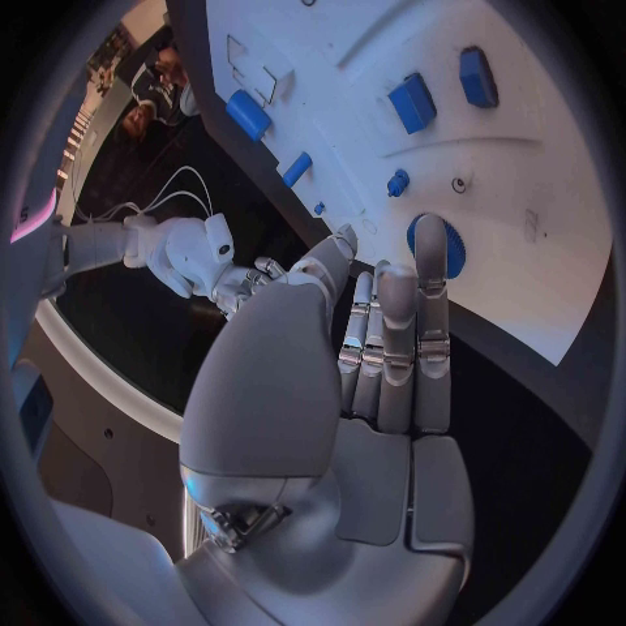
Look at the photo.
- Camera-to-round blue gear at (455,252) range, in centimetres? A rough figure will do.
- 12 cm, roughly.
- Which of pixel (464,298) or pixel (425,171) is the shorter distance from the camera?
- Pixel (425,171).
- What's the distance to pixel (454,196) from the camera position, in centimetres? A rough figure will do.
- 9 cm, roughly.
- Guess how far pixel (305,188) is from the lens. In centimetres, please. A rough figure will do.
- 26 cm.
